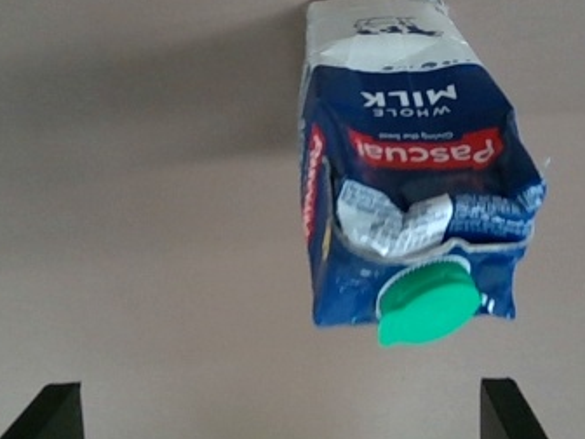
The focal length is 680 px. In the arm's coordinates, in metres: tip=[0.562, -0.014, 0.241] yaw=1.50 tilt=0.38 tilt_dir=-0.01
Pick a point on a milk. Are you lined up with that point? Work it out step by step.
Milk: pixel (410, 178)
Where the gripper would land: (290, 46)
Error right in the image: about 0.038 m
Error up in the image: about 0.025 m, ignoring height (the point only appears below the landing spot because of the viewpoint)
Image right, in the arm's axes = (cos(yaw), sin(yaw)) = (cos(1.50), sin(1.50)) = (0.071, 0.997)
Image up, in the arm's axes = (-sin(yaw), cos(yaw)) = (-0.997, 0.071)
Move = error right * image right + error up * image up = 0.038 * (0.071, 0.997) + 0.025 * (-0.997, 0.071) = (-0.022, 0.040) m
New position = tip + move = (0.562, -0.014) + (-0.022, 0.040) = (0.540, 0.026) m
Length of the move = sqrt((-0.022)^2 + 0.040^2) = 0.046 m
Lined up (within 0.02 m)? 0.046 >= 0.02, so no
